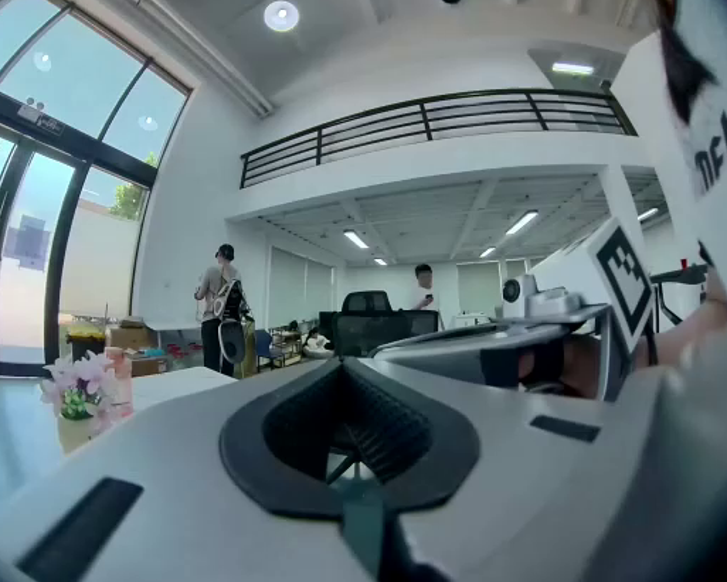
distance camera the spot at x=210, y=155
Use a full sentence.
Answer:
Looking through the camera, the spot at x=210, y=155 is about 7.4 ft away.
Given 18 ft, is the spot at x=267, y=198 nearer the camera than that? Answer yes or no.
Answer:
yes
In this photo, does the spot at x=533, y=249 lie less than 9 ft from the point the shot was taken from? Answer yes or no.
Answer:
no
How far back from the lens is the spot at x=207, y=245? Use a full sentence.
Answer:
The scene depth at the spot at x=207, y=245 is 8.0 ft.
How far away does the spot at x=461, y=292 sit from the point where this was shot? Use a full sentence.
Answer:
The scene depth at the spot at x=461, y=292 is 17.1 ft.
